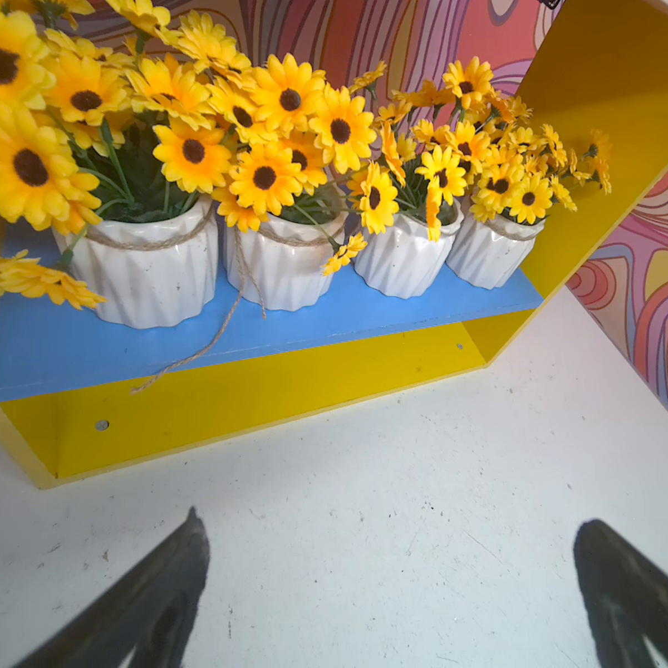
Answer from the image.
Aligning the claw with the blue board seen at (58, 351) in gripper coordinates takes 0.202 m left and 0.027 m down.
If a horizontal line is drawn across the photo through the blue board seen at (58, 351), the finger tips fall below it.
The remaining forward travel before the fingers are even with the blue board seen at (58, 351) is 0.135 m.
